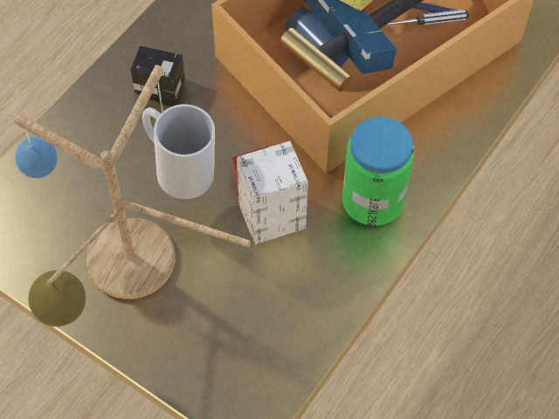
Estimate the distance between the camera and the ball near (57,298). That's 1.30 metres.
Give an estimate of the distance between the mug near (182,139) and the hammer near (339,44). Close to 0.25 metres.
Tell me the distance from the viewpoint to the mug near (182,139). Estimated at 1.49 metres.
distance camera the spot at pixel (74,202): Its depth is about 1.57 metres.
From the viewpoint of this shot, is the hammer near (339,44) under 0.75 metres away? no
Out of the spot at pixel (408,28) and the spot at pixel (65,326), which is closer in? The spot at pixel (65,326).
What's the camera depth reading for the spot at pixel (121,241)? Around 1.52 metres.
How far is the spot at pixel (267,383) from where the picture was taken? 1.44 metres from the camera.
